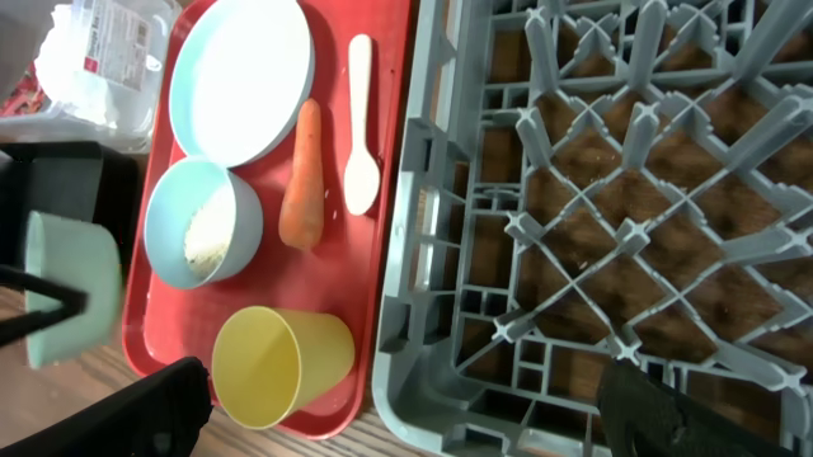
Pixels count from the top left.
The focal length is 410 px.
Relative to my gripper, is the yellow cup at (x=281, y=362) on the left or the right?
Left
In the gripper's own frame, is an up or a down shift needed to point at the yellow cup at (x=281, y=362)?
Down
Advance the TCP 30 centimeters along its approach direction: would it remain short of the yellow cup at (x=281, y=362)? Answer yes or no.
No
